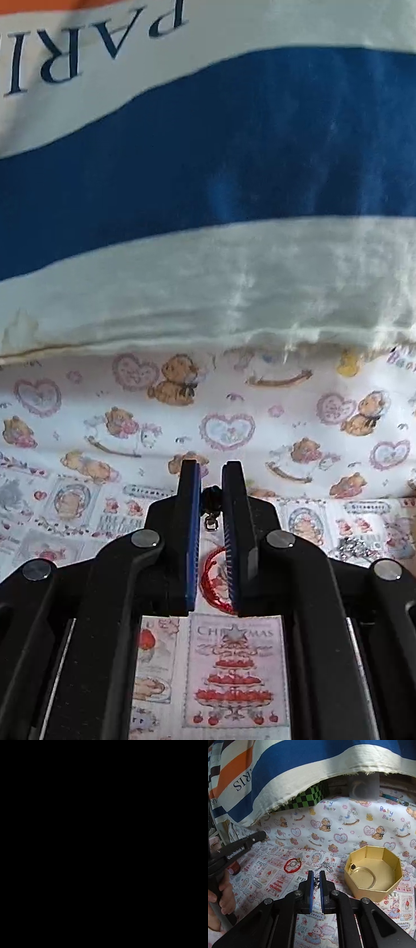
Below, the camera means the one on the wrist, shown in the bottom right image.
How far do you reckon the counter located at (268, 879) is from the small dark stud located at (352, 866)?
about 21.5 cm
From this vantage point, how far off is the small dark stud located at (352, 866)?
about 20.7 cm
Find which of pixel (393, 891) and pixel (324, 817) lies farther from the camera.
pixel (324, 817)
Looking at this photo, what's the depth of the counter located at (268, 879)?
about 23.2 cm
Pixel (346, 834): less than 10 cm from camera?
no
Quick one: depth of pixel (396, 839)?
about 16.4 cm
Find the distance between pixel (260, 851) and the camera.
about 35.9 cm
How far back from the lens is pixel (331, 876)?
about 20.9 cm
